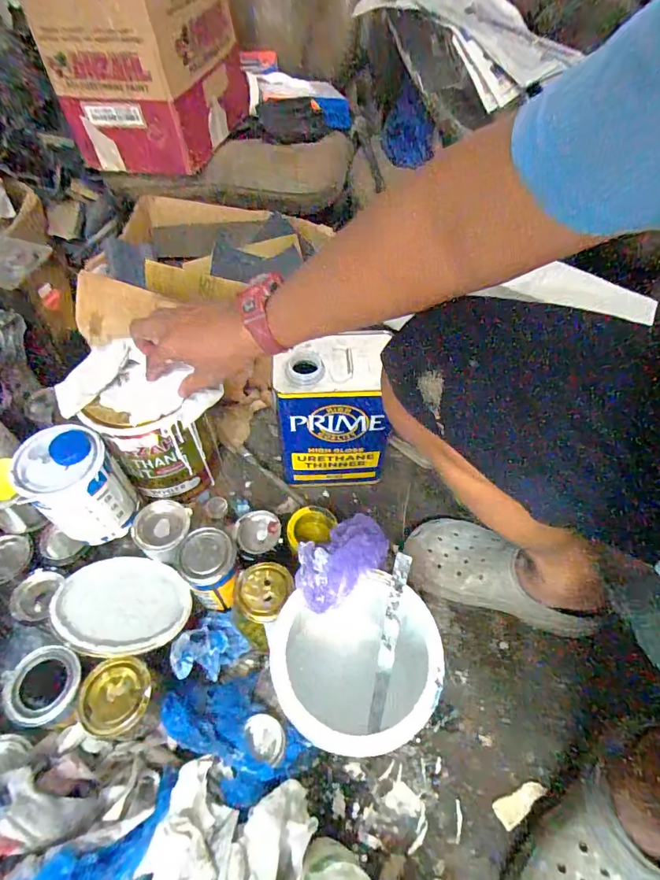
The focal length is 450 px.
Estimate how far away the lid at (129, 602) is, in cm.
54.9
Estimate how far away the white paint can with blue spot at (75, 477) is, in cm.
59.0
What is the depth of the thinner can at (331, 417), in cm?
66.6
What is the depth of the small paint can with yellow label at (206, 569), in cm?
60.0
